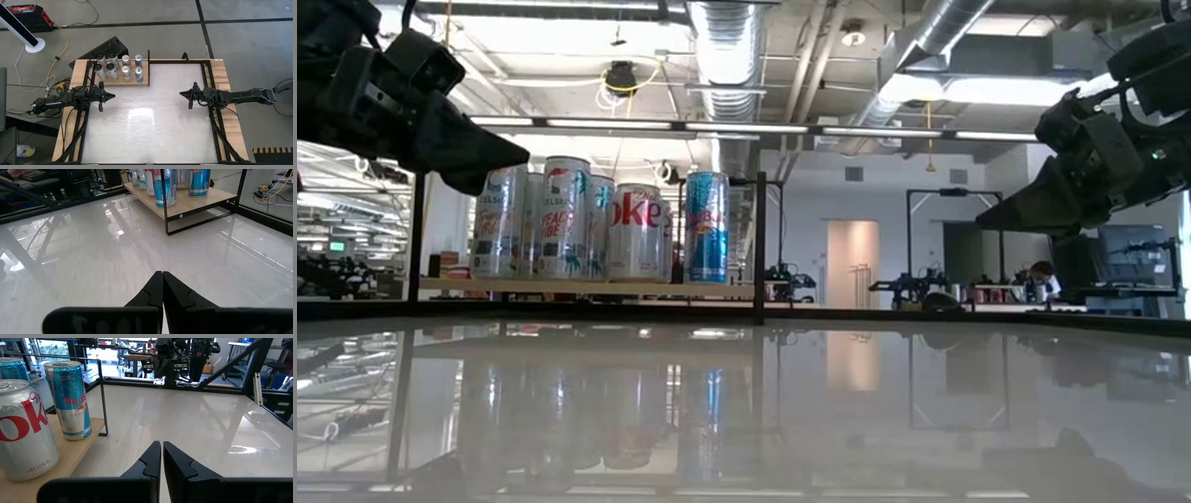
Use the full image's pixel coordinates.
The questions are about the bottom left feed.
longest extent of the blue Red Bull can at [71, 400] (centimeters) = 14.0
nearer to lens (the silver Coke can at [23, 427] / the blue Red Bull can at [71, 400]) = silver Coke can
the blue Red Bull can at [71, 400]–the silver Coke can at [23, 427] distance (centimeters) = 8.8
